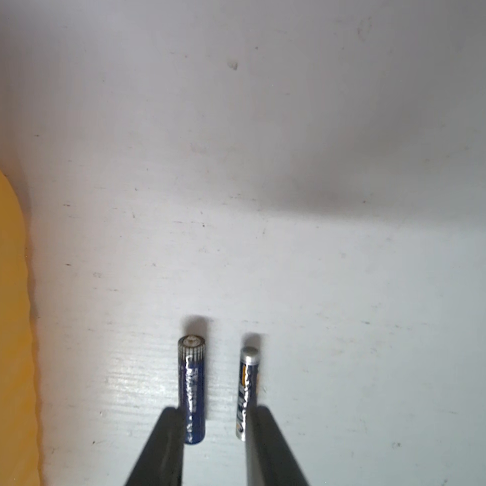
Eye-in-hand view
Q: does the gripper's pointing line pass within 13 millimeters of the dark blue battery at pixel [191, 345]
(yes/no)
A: no
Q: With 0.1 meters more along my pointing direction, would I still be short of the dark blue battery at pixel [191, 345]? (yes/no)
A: no
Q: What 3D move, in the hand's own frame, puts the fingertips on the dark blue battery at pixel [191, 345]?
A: left: 9 millimeters; down: 25 millimeters; forward: 54 millimeters
